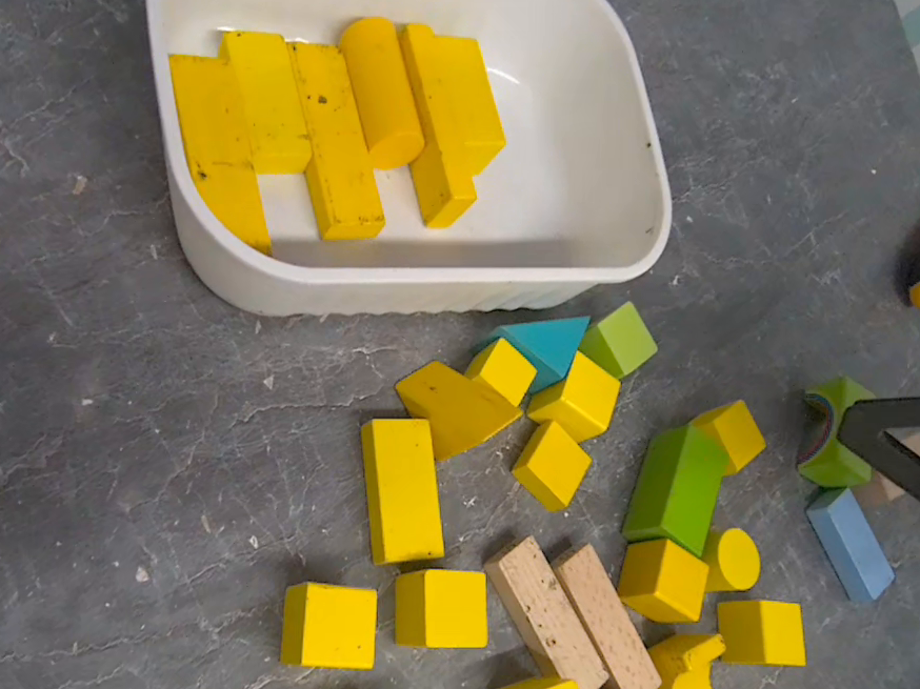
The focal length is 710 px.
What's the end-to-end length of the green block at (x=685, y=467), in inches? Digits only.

2.4

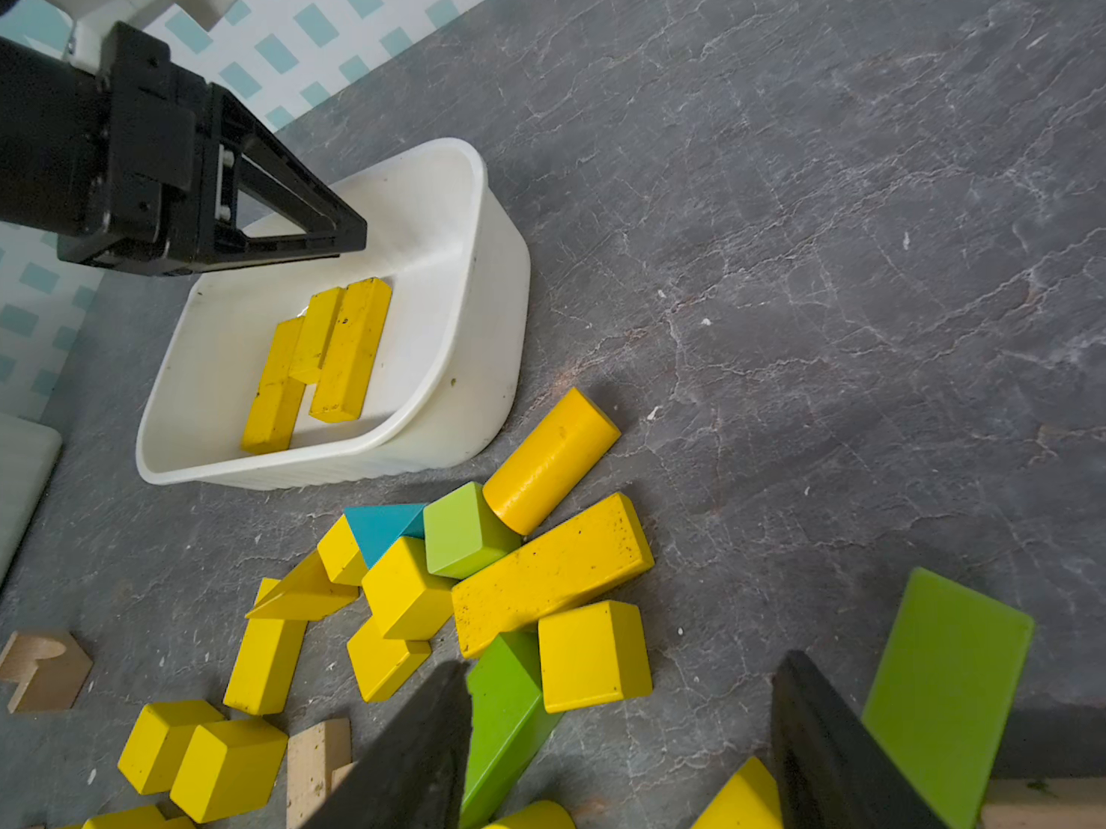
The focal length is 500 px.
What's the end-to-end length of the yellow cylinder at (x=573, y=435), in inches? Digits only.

2.4

